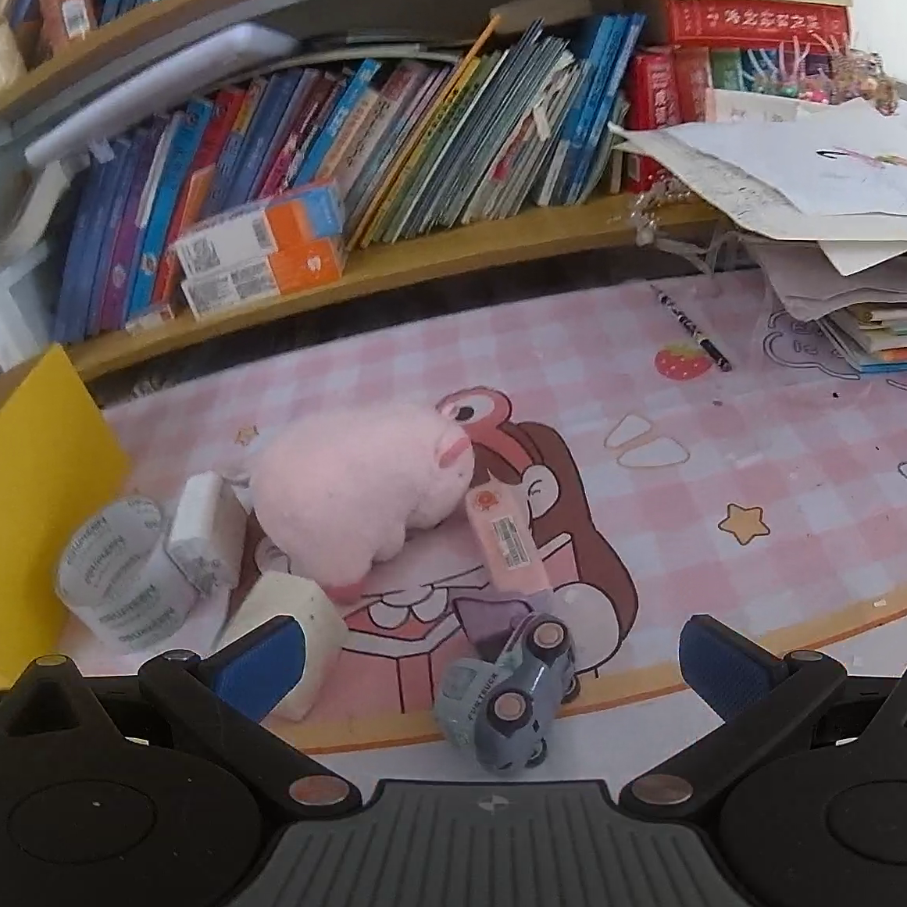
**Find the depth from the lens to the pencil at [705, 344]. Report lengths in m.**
0.374 meters

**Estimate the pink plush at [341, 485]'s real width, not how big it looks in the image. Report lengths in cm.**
9.8 centimeters

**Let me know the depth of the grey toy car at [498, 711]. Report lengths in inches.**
7.2 inches

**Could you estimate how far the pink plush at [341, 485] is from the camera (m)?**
0.251 meters

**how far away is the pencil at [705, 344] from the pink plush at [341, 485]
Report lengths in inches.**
10.4 inches

